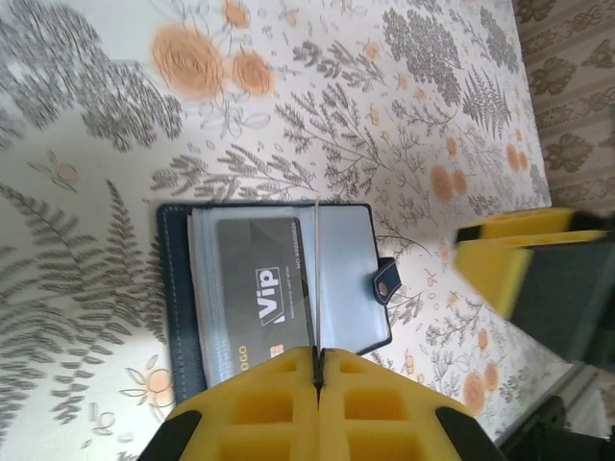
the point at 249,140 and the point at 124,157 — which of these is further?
the point at 249,140

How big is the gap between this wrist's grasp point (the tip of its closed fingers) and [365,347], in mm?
168

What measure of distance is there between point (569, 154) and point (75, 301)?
0.74 metres

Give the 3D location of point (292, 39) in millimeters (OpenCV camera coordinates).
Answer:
(-13, -135, 262)

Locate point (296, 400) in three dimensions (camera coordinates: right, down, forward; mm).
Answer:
(-3, 31, 67)

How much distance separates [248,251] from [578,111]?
681mm

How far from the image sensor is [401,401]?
6.8 centimetres

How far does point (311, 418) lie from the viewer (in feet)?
0.20

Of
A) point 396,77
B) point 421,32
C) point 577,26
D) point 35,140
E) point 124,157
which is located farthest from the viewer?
point 577,26

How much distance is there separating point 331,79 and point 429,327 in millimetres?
217

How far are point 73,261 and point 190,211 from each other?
5.5cm

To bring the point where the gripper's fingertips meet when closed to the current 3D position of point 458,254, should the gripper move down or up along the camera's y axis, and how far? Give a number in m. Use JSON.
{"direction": "up", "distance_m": 0.022}

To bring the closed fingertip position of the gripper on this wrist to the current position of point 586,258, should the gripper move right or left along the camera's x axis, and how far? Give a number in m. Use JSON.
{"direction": "right", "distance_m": 0.113}

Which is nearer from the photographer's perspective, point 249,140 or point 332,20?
point 249,140

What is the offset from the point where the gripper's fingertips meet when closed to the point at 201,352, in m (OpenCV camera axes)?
(-0.053, 0.023, 0.082)

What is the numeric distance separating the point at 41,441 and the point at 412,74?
0.38 meters

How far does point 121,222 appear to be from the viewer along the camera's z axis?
0.556 feet

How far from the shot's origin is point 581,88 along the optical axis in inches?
24.51

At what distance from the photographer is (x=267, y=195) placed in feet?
0.74

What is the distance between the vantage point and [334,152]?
273 mm

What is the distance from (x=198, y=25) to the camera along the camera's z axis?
0.698 feet

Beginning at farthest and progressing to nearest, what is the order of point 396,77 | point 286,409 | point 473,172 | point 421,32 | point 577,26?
point 577,26, point 473,172, point 421,32, point 396,77, point 286,409

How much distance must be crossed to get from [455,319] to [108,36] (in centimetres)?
33.8

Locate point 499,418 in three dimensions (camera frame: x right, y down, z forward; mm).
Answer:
(189, 188, 372)

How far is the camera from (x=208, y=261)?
7.21 inches

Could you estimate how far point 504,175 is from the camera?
484 mm

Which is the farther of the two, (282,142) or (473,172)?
(473,172)
